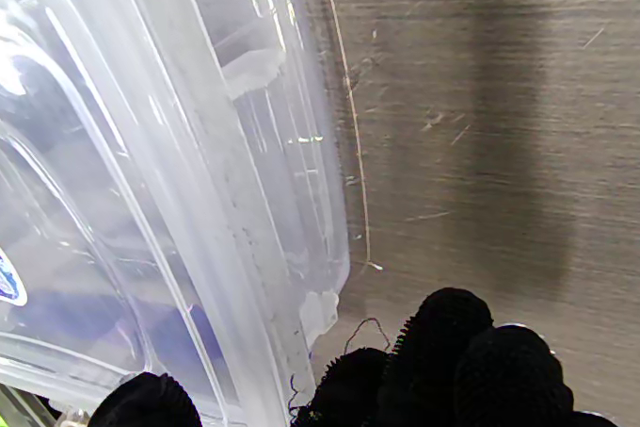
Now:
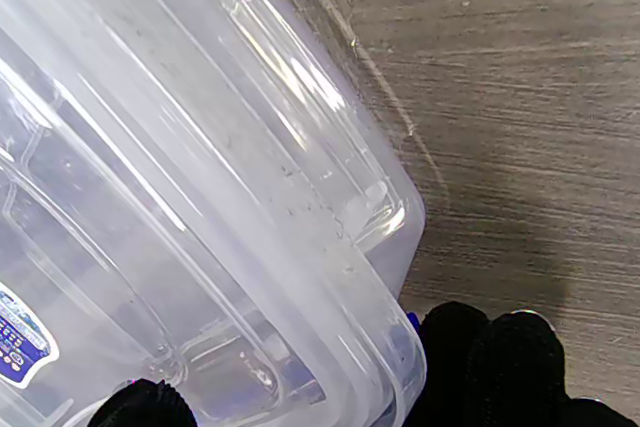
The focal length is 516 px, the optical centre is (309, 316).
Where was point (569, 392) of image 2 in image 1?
[536, 141]
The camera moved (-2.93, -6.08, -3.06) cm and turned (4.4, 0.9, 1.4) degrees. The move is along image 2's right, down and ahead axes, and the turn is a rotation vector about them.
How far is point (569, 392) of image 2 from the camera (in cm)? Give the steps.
Match in image 1: (536, 141)
Lens distortion: small
With the camera's turn undone = (536, 141) rotated by (-4.4, -0.9, -1.4) degrees = (518, 180)
Parallax in y = 180 - 392 = -212 px
Pixels from centre = 180 - 316 = -136 px
Depth = (focal length × move down - pixels from centre × move ahead) / parallax = (516 × (-6.08) - (-136) × (-3.06)) / (-212) = (-3137.28 - 416.16) / (-212) = -3553.44 / (-212) = 16.8 cm
